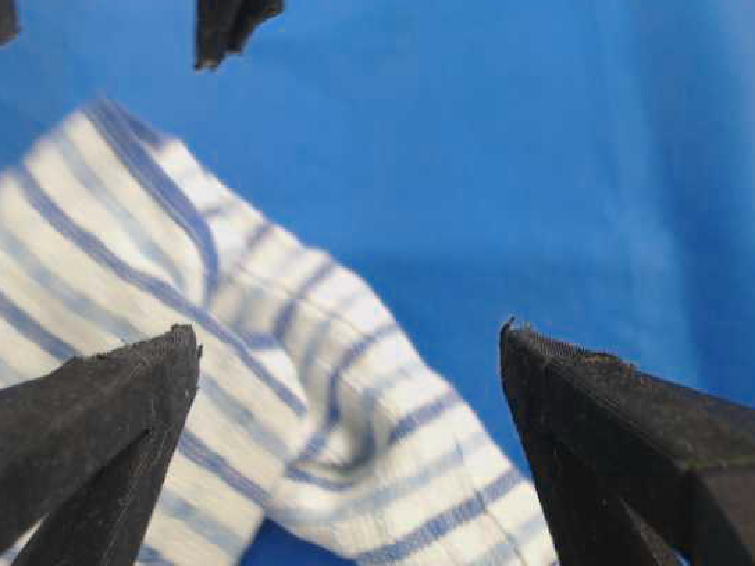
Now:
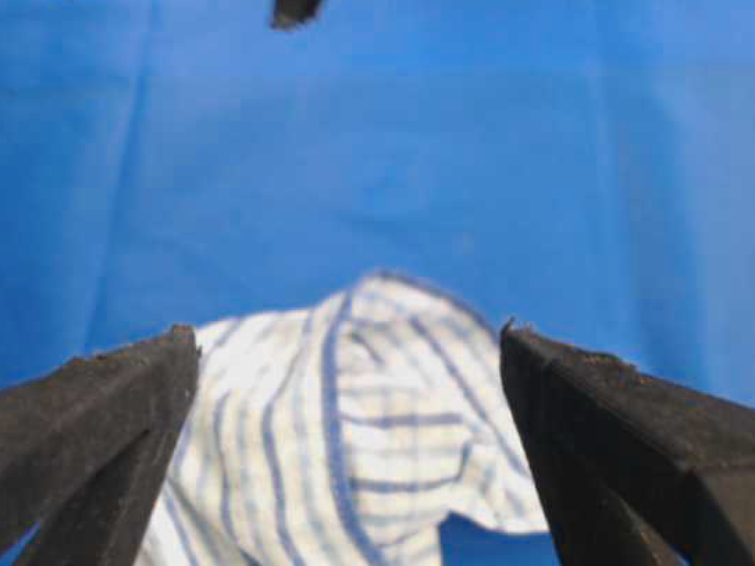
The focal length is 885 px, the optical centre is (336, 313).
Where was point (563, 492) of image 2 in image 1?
on the gripper
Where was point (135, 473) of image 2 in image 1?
on the gripper
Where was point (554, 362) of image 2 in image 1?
on the gripper
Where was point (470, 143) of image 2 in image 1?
out of view
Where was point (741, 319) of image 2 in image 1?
out of view
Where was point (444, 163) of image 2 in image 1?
out of view
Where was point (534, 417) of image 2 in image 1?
on the gripper
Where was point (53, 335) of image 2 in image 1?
out of view
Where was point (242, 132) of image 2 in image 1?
out of view
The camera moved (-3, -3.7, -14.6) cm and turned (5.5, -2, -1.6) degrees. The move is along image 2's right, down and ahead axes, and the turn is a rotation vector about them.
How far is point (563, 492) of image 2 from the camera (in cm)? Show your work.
Match in image 1: it moves with the camera, so can't triangulate
Depth by eye ≈ 13.5 cm
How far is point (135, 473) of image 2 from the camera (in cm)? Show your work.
Match in image 1: it moves with the camera, so can't triangulate
Depth by eye ≈ 13.9 cm
